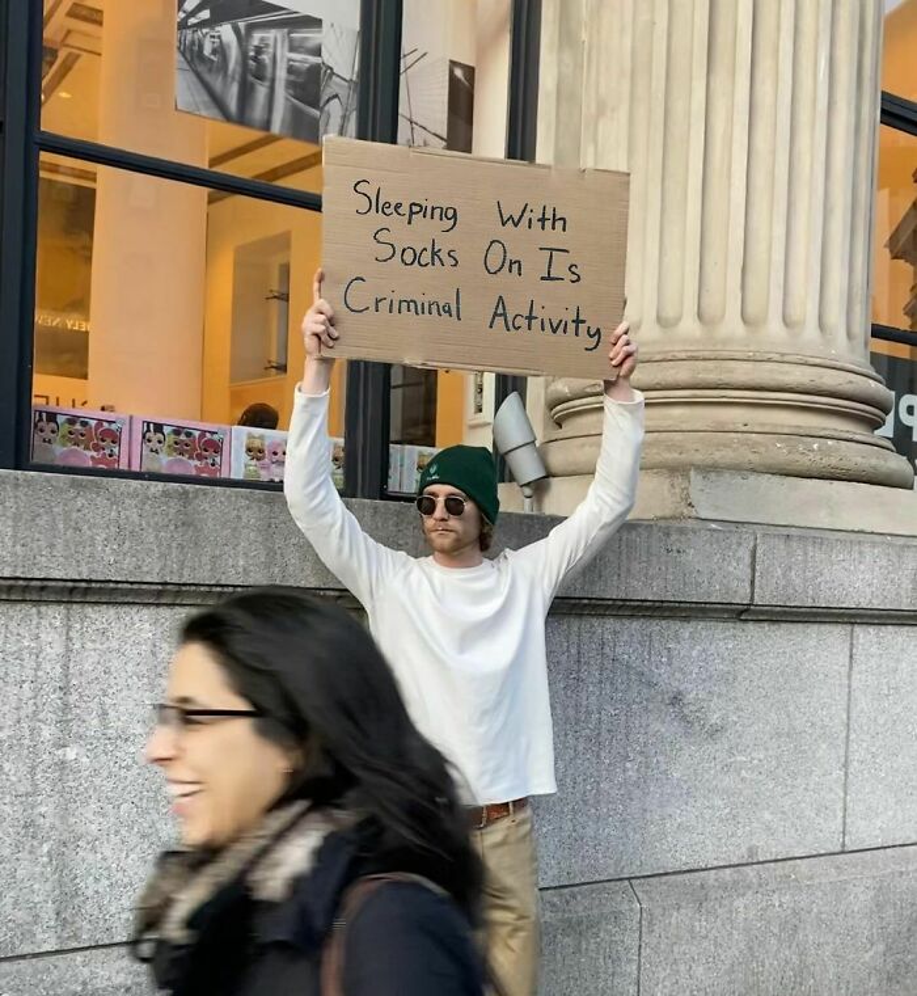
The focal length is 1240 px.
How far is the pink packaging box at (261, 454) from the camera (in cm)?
515.2
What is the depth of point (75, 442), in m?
4.664
